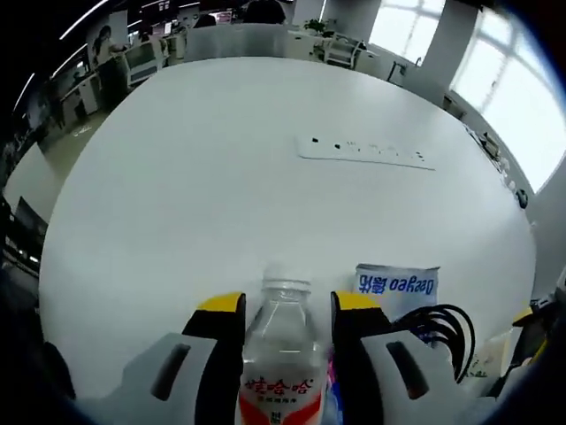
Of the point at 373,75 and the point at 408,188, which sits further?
the point at 373,75

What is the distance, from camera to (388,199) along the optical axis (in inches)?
8.40

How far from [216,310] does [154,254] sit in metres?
0.104

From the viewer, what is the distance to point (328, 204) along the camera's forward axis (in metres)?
0.195

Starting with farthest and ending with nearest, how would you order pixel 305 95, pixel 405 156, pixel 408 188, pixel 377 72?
pixel 377 72, pixel 305 95, pixel 405 156, pixel 408 188

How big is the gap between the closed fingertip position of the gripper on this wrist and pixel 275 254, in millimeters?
37

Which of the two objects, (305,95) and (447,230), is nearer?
(447,230)

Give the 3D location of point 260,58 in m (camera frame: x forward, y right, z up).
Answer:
(0.505, -0.101, 0.546)

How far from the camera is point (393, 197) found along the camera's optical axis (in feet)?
0.712

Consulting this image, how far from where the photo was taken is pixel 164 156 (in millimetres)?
201

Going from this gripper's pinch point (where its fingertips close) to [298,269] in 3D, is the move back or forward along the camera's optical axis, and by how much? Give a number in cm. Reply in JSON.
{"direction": "forward", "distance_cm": 3.0}

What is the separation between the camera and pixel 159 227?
6.01 inches

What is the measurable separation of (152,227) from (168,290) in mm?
66

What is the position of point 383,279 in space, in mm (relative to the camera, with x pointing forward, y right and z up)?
(140, 83, -60)

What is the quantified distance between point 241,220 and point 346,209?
10.9cm

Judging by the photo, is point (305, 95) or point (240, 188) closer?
point (240, 188)

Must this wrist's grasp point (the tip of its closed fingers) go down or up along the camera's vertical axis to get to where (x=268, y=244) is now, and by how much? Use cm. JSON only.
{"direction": "up", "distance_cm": 2.0}

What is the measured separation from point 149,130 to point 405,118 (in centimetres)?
59.2

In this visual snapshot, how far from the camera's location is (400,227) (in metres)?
0.194

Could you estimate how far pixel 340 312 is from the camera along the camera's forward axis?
0.245 feet

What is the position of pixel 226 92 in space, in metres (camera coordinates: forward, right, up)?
(0.311, -0.126, 0.241)

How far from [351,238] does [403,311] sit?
9.1 cm

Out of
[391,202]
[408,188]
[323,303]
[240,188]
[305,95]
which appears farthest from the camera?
[305,95]

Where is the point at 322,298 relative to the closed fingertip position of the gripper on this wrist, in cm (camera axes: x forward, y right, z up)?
(1.8, 3.1, -2.3)

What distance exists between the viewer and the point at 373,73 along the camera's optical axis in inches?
88.52

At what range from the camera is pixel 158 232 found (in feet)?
0.491

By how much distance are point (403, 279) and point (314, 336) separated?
0.093 m
